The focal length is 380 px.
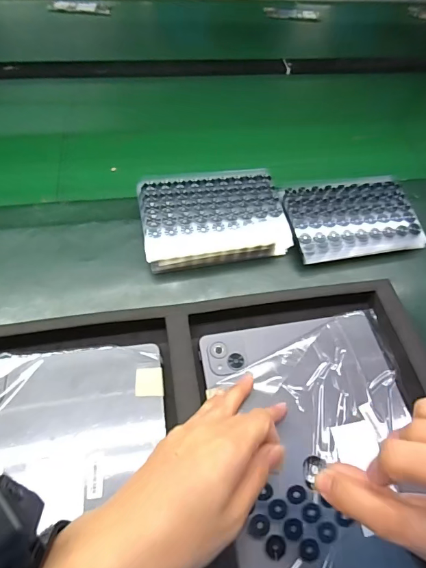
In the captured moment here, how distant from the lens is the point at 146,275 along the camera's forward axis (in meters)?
0.414

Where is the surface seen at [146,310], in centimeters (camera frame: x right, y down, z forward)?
(-6.2, 2.4, 35.7)

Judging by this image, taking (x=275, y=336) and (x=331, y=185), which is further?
(x=331, y=185)

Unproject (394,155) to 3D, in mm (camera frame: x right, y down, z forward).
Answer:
(650, -461, 1358)

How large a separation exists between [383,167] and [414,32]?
1.392ft

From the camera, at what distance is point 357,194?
451 millimetres

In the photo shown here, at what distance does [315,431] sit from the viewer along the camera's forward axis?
1.039 feet

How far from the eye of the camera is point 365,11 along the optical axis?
116.6 cm

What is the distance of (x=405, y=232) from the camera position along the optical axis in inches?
16.90

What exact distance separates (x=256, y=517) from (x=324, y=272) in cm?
25.4

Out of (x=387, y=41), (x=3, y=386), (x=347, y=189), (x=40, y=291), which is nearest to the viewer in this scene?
(x=3, y=386)

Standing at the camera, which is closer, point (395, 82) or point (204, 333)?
point (204, 333)

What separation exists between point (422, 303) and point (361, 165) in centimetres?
117.0

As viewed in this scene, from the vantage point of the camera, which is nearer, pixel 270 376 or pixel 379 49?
pixel 270 376

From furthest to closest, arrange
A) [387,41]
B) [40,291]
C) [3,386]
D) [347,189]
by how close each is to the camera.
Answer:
[387,41] > [347,189] > [40,291] > [3,386]

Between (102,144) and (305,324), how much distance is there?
1.076 m

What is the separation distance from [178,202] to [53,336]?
0.182 metres

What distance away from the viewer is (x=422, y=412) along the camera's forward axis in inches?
7.78

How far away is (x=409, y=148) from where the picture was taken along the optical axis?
1316 mm

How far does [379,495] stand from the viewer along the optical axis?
18.3 cm

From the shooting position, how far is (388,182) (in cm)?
46.3

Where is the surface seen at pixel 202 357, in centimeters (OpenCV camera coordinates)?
(-0.9, 6.6, 34.6)

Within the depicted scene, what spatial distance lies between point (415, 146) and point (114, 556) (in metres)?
1.469
